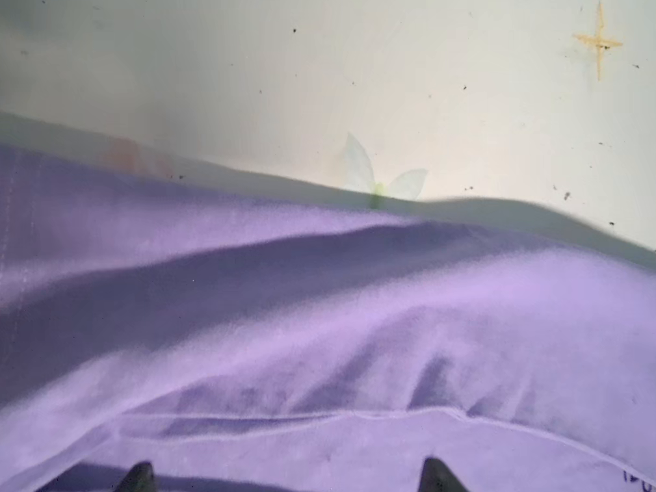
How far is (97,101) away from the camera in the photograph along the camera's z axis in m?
0.14

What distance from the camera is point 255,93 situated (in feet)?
0.53

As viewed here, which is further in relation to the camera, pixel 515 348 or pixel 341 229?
pixel 515 348

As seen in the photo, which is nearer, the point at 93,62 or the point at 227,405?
the point at 93,62

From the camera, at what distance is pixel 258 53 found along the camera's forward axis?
0.523 feet

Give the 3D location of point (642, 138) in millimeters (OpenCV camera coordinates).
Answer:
(174, -57, 258)

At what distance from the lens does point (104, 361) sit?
4.96 inches

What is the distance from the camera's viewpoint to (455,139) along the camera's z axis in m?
0.20

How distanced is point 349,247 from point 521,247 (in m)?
0.09

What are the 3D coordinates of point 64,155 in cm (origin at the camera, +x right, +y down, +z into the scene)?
(-8.6, -2.8, 13.3)

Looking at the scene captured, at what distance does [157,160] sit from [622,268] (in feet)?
0.77

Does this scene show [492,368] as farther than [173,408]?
Yes

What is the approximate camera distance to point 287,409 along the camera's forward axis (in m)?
0.17

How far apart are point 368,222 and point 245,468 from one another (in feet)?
0.33

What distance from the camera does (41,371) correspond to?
12.1 cm

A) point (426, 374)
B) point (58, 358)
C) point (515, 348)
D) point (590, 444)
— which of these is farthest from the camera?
point (590, 444)

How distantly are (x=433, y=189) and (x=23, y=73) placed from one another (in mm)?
162

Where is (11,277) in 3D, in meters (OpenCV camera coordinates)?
(-0.100, 0.009, 0.129)

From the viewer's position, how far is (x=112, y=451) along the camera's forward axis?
148mm

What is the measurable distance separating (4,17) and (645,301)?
1.035ft

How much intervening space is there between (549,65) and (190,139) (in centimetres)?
18.1

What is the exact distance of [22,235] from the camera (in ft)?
0.42

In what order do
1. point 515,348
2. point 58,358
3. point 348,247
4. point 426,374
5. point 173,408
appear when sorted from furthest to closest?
point 515,348 → point 426,374 → point 348,247 → point 173,408 → point 58,358
